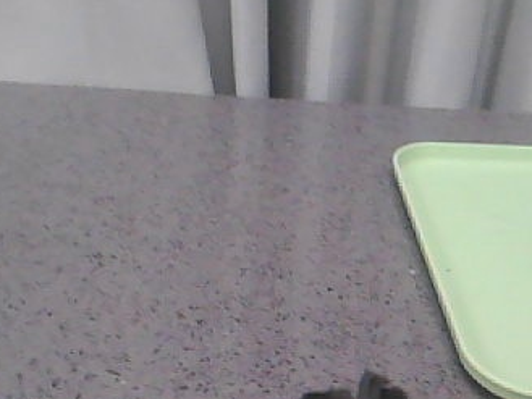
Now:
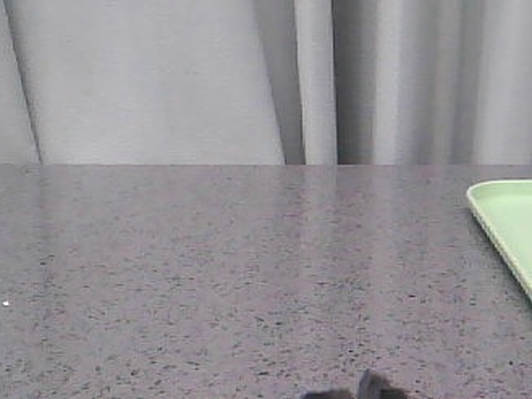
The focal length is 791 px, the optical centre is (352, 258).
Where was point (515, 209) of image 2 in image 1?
[439, 176]
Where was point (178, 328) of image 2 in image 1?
[100, 324]
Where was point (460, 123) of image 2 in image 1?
[395, 60]
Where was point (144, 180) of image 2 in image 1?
[65, 109]
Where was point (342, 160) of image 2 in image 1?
[273, 91]
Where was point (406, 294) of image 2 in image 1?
[325, 287]
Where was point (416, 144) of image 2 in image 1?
[349, 79]
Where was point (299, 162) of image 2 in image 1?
[229, 91]
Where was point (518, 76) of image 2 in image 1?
[456, 21]
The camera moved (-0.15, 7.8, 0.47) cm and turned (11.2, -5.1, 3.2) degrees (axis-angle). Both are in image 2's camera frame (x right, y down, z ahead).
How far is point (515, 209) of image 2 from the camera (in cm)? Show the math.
Same point in image 1: (439, 176)
Lens distortion: small
Corrected for the turn = (439, 176) rotated by (-11.2, 5.1, -3.2) degrees = (511, 324)
Parallax in y = 324 - 209 = 115 px
Pixels from centre = 324 - 258 = 66 px
Depth = (focal length * move down - pixels from centre * move ahead) / parallax = (791 * 7.8 - 66 * 0.47) / 115 = (6169.8 - 31.02) / 115 = 6138.78 / 115 = 53.4 cm
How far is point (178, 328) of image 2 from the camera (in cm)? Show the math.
Same point in image 1: (100, 324)
Lens distortion: small
Corrected for the turn = (100, 324) rotated by (-11.2, 5.1, -3.2) degrees = (176, 493)
Parallax in y = 493 - 328 = 165 px
Pixels from centre = 493 - 258 = 235 px
Depth = (focal length * move down - pixels from centre * move ahead) / parallax = (791 * 7.8 - 235 * 0.47) / 165 = (6169.8 - 110.45) / 165 = 6059.35 / 165 = 36.7 cm
